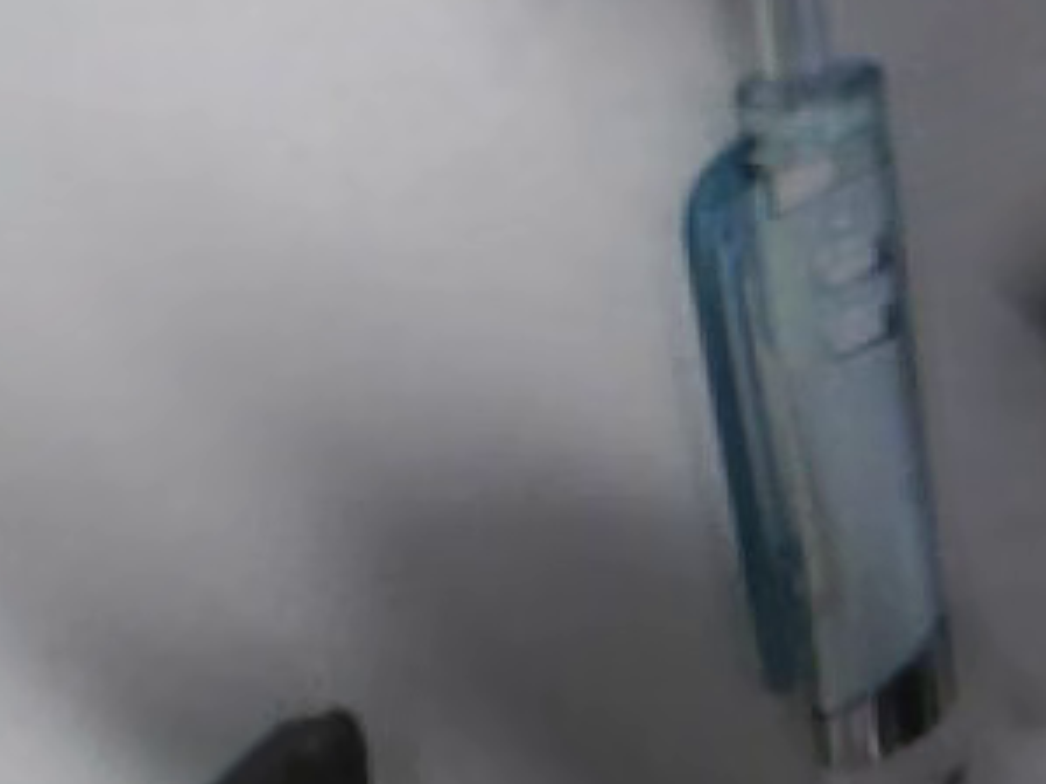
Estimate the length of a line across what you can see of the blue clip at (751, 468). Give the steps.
Real span ≈ 4.3 cm
Edge pixels: (713, 159), (779, 690)
Apparent span = √((779 - 713)² + (690 - 159)²) = 535 px
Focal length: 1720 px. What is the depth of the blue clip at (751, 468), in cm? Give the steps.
Depth = focal length × real span / apparent span = 1720 × 4.3 / 535 = 13.8 cm
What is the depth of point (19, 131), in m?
0.126
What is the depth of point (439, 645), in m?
0.139
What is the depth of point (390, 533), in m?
0.136
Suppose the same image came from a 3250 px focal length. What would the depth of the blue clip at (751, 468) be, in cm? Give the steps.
Depth = focal length × real span / apparent span = 3250 × 4.3 / 535 = 26.1 cm
